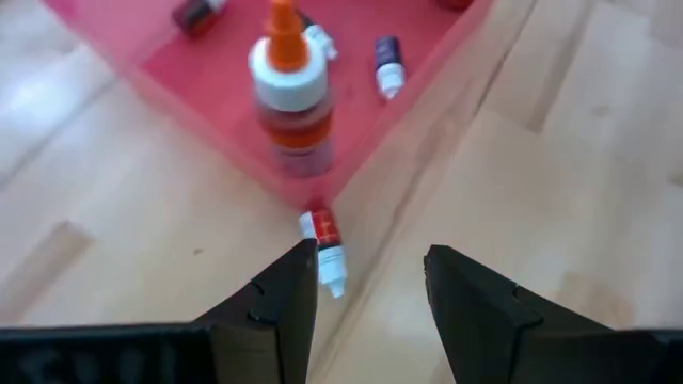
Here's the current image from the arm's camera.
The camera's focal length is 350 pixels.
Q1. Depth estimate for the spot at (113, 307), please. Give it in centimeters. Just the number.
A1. 18.1

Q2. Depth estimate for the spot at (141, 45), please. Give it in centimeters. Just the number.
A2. 23.5

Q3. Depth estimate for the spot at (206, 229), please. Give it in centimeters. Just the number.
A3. 19.9

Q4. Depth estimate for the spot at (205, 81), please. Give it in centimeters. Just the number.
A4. 23.6

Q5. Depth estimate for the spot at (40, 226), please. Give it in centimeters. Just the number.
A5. 19.4

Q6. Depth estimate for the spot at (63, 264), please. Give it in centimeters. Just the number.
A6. 18.8

